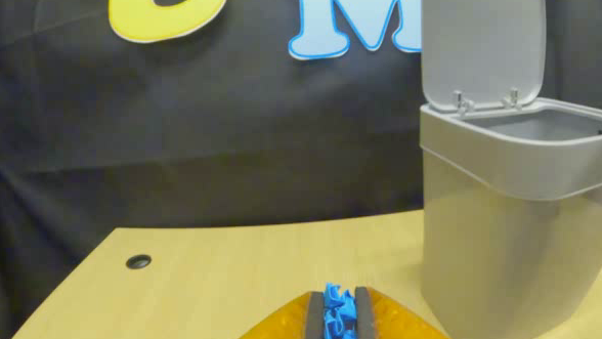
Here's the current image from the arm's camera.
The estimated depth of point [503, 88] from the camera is 14 in.
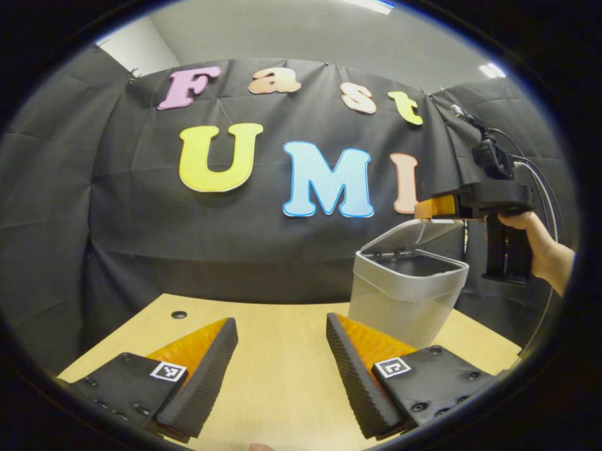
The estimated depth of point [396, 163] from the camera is 29 in.
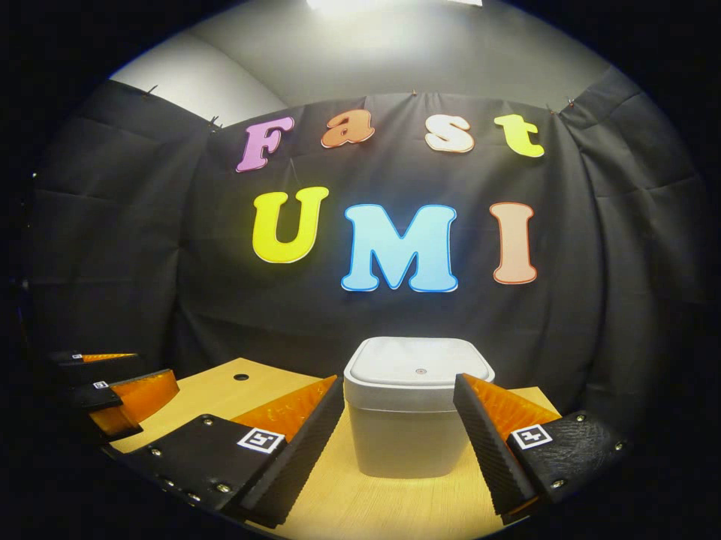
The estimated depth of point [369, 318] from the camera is 28 in.
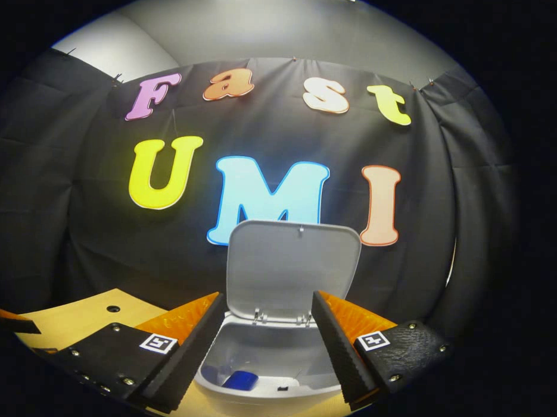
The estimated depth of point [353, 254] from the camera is 10 in.
